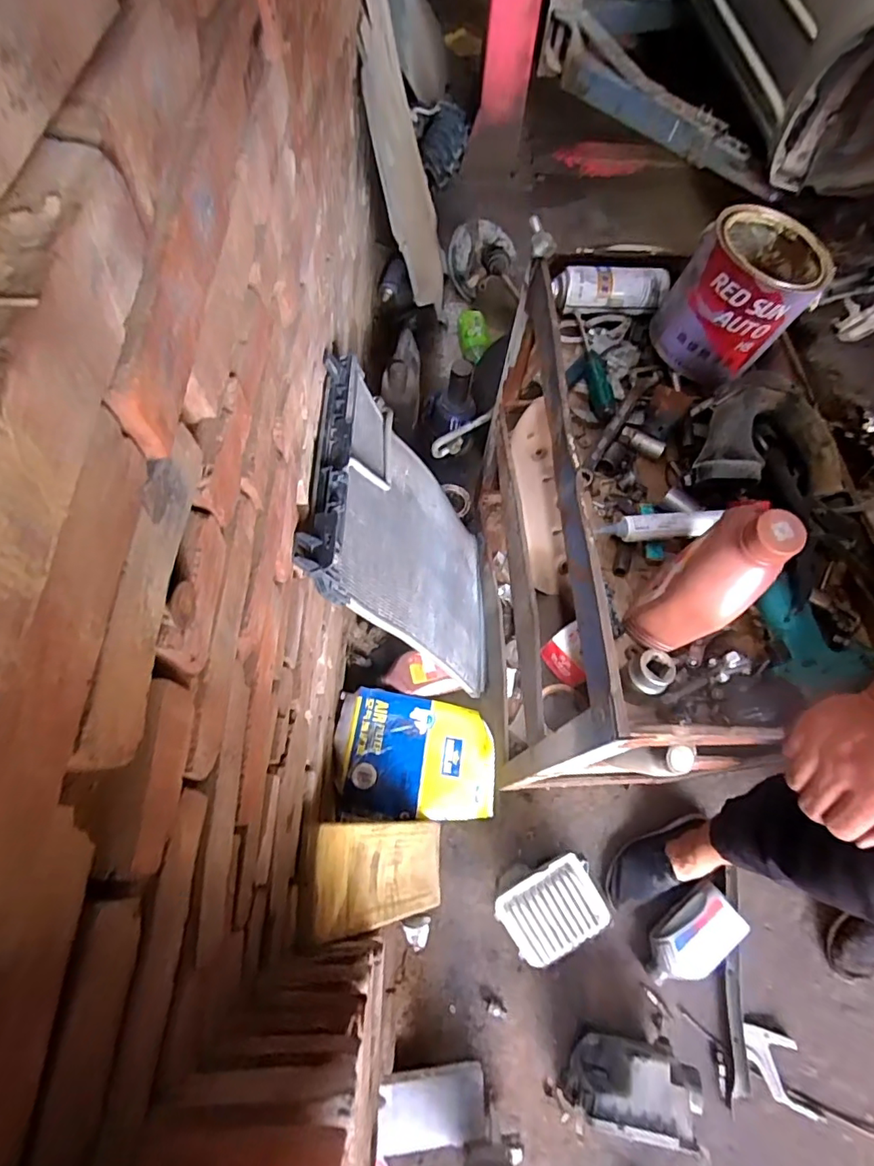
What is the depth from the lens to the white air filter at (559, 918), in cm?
103.0
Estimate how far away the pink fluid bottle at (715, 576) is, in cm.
50.0
